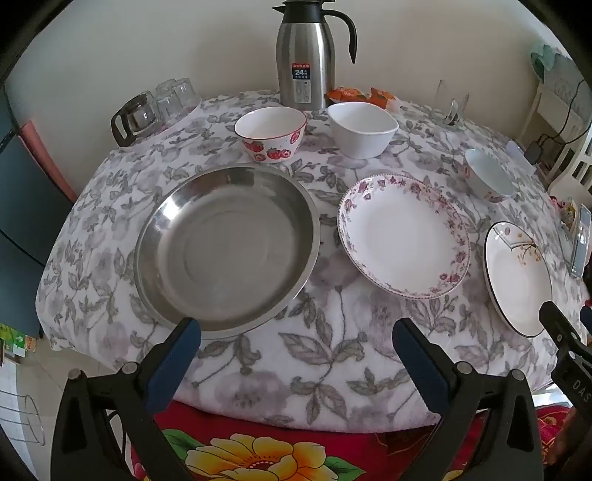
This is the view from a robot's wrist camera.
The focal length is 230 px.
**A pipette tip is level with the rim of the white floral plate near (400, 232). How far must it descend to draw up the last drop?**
around 22 millimetres

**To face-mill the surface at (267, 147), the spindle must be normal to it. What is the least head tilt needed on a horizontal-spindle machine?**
around 11°

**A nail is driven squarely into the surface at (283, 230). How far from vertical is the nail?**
around 1°

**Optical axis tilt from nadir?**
around 31°

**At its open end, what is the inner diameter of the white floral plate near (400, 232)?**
around 168 millimetres

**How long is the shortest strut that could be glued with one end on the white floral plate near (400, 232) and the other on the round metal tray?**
around 26 millimetres

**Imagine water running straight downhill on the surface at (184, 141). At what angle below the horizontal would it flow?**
around 0°

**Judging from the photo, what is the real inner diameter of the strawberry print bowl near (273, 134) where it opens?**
around 107 millimetres

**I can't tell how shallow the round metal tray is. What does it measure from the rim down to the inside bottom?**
around 32 millimetres

